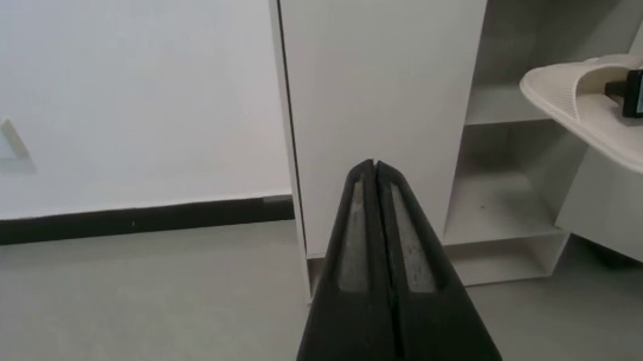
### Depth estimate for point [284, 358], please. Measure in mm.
721

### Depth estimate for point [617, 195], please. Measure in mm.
640

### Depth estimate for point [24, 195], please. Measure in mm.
895

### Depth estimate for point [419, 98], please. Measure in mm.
549

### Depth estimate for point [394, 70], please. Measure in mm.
520

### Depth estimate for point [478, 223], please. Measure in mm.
775

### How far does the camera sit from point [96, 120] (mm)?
817

